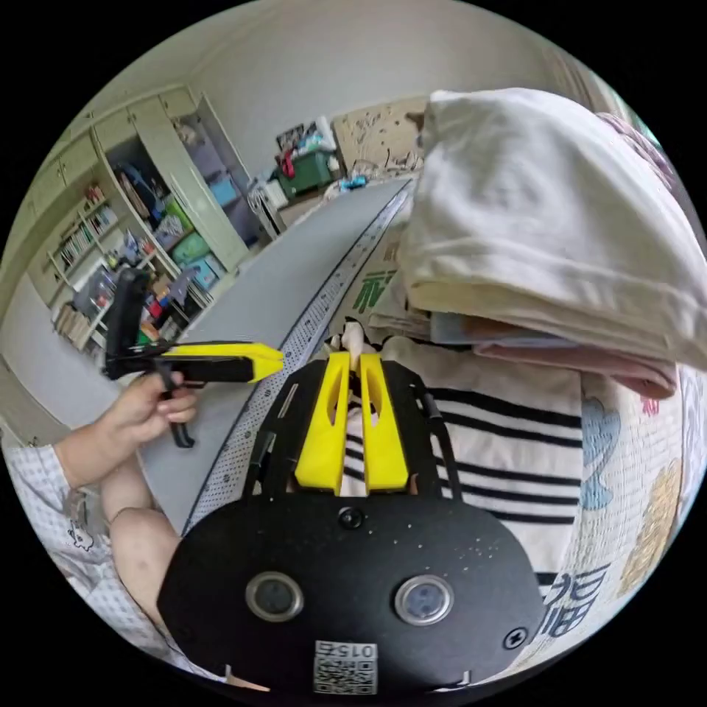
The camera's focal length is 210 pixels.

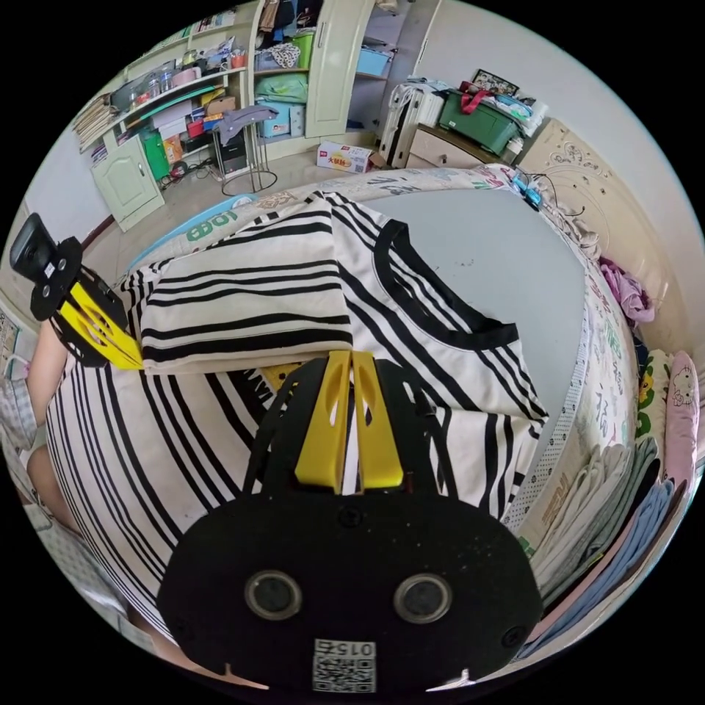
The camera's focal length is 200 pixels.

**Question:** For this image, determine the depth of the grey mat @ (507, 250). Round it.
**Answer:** 36 cm

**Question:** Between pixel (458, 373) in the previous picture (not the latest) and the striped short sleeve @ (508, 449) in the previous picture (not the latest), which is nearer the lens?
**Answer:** the striped short sleeve @ (508, 449) in the previous picture (not the latest)

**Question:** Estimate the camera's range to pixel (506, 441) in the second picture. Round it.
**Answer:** 19 cm

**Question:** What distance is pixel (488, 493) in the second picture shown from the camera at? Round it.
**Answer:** 17 cm

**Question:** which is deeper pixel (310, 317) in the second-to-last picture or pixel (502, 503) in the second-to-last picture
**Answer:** pixel (310, 317) in the second-to-last picture

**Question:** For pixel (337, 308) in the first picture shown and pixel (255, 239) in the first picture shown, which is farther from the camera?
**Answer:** pixel (255, 239) in the first picture shown

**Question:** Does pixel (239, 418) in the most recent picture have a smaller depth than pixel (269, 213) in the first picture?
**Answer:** yep

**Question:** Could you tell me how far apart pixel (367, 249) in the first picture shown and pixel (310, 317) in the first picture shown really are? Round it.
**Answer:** 22 cm

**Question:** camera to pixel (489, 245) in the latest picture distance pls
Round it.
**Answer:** 35 cm

